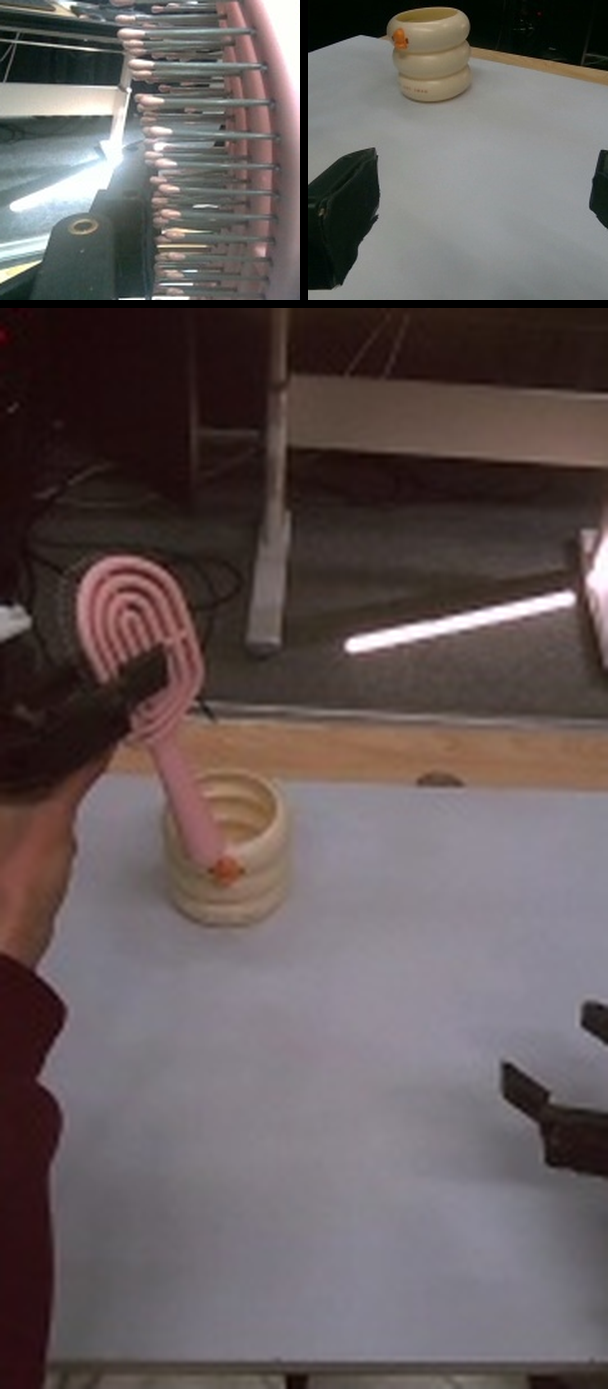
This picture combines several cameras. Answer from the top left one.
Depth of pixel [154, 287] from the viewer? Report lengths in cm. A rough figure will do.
9 centimetres
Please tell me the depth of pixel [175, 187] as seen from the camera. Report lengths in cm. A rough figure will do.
8 centimetres
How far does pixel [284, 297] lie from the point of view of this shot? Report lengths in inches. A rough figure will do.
3 inches
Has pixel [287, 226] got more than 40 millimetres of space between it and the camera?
yes
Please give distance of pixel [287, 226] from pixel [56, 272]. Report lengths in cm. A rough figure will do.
4 centimetres
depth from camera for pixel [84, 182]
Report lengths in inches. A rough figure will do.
67 inches
